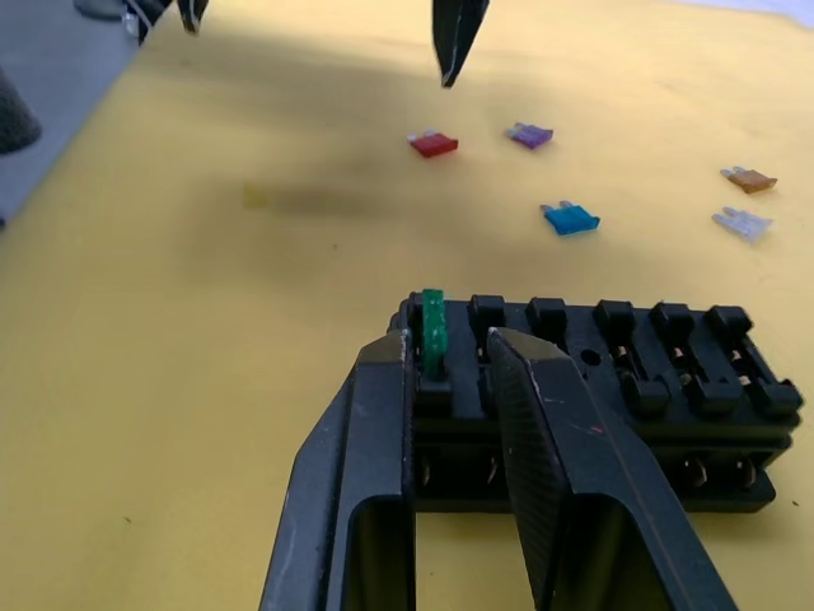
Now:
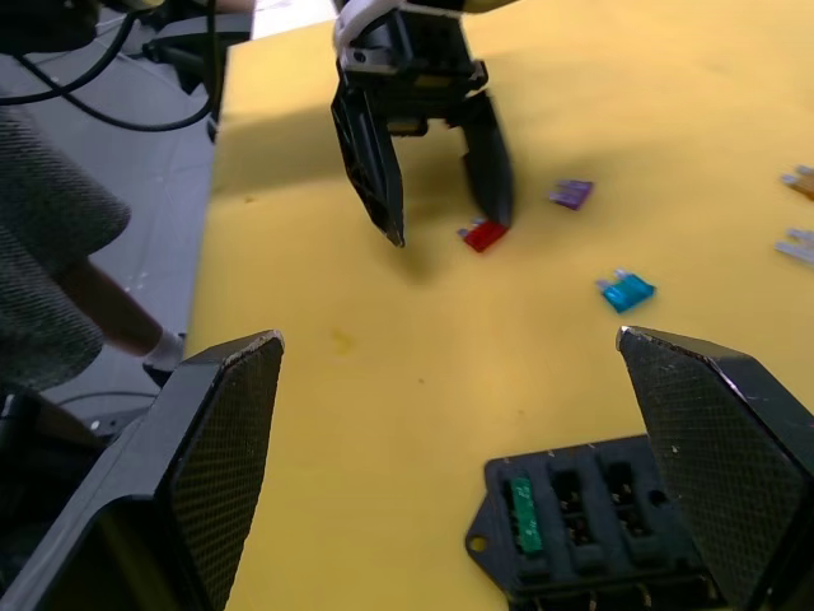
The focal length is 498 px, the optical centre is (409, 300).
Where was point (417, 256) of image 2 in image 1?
[357, 147]
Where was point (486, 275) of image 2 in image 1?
[429, 177]
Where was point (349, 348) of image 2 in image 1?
[259, 205]
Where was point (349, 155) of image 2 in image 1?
moved
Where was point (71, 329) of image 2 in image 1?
out of view
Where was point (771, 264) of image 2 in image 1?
[708, 230]
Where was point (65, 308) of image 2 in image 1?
out of view
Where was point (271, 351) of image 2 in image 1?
on the gripper
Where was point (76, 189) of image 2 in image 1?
out of view
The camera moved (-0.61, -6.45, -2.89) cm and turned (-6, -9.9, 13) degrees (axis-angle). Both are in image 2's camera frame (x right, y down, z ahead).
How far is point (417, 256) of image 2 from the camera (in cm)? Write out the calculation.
Same point in image 1: (357, 147)
Lens distortion: small
With the camera's turn undone = (357, 147) rotated by (6, 9.9, -13) degrees = (402, 96)
Shift in y = 96 - 256 = -160 px
Pixels from centre = 96 - 300 = -204 px
Depth = (focal length * move down - pixels from centre * move ahead) / shift = (498 * (-6.45) - (-204) * (-2.89)) / (-160) = (-3212.1 - 589.56) / (-160) = -3801.66 / (-160) = 23.8 cm
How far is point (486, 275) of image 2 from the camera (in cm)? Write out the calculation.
Same point in image 1: (429, 177)
Lens distortion: small
With the camera's turn undone = (429, 177) rotated by (6, 9.9, -13) degrees = (482, 106)
Shift in y = 106 - 275 = -169 px
Pixels from centre = 106 - 300 = -194 px
Depth = (focal length * move down - pixels from centre * move ahead) / shift = (498 * (-6.45) - (-194) * (-2.89)) / (-169) = (-3212.1 - 560.66) / (-169) = -3772.76 / (-169) = 22.3 cm
